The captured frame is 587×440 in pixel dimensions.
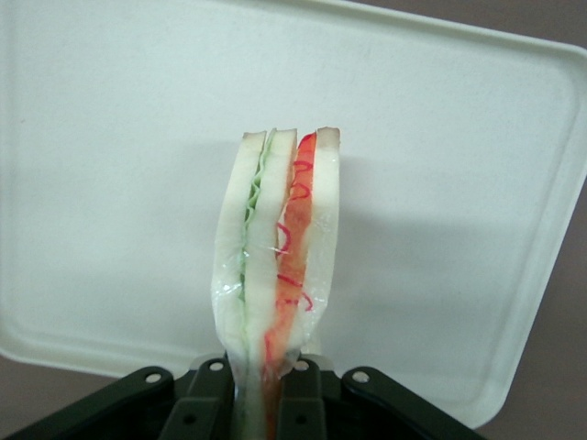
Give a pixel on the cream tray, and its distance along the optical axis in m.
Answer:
(110,184), 0.235 m

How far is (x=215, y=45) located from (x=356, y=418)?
0.21 m

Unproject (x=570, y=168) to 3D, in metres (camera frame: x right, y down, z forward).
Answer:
(0.176, -0.036, 0.227)

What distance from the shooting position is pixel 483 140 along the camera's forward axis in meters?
0.22

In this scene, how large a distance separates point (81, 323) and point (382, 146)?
246 millimetres

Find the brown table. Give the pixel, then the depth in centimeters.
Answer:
[559,404], 26.6 centimeters

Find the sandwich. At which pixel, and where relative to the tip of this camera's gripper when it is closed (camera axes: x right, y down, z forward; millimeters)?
(275,274), offset (5, -36, -45)

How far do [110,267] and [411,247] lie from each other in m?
0.21

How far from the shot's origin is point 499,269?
0.795 ft

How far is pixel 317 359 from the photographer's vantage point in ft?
0.42

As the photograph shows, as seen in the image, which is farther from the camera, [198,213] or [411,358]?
[411,358]

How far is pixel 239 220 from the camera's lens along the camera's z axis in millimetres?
126

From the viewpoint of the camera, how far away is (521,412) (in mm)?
268

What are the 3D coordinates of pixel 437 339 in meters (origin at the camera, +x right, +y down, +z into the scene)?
(0.101, 0.083, 0.255)

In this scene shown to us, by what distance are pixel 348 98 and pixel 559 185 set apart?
148mm

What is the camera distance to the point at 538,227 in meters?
0.23

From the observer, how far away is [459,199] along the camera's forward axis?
23.2cm

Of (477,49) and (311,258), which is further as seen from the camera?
(477,49)

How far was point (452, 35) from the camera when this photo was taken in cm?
21.1
